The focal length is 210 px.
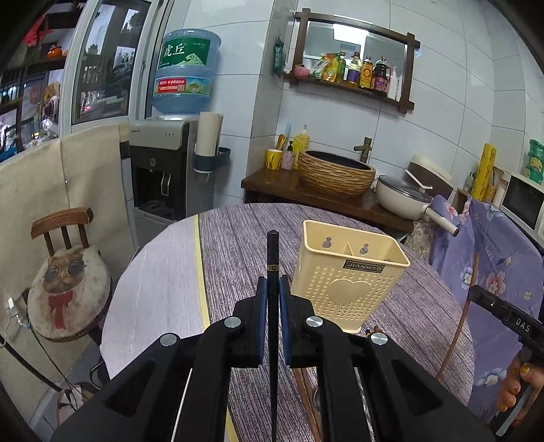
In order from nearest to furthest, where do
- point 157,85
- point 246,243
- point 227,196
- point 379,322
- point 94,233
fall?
point 379,322 < point 246,243 < point 157,85 < point 94,233 < point 227,196

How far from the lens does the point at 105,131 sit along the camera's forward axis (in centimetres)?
56.9

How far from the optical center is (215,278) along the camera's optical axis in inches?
14.21

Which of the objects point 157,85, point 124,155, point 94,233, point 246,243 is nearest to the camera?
point 246,243

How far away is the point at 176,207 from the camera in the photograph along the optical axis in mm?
794

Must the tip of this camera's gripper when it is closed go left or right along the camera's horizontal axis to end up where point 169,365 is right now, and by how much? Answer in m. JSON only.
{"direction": "left", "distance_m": 0.032}

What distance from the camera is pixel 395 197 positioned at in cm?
74.3

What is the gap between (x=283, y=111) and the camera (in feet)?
3.64

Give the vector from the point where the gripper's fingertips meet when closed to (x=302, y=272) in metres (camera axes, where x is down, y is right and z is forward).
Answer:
(0.017, 0.036, 0.109)

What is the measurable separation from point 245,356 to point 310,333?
2.5 cm

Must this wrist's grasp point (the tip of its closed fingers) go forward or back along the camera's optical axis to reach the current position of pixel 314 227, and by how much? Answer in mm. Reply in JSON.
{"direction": "forward", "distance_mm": 148}

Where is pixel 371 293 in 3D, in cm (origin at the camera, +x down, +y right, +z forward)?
(8.6, 13.1, 24.5)

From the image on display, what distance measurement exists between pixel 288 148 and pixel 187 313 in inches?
39.69

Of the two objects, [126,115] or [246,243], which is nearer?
[246,243]

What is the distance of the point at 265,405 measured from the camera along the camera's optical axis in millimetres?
182

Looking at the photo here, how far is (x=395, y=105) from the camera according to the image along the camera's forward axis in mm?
868

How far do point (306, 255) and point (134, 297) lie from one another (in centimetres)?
28.6

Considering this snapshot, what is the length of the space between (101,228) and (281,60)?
43.68 inches

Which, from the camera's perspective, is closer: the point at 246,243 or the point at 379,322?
the point at 379,322

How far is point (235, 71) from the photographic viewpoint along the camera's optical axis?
0.72 meters

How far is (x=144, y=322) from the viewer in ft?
0.81

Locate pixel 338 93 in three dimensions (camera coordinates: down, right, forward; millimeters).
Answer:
(-774, 377, 972)

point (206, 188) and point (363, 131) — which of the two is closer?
point (206, 188)

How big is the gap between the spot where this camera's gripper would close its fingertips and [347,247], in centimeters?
18.7

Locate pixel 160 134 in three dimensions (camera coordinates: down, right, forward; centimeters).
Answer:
(-34.7, -41.4, 63.5)

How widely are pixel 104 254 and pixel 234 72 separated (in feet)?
3.27

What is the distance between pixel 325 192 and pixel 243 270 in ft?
1.99
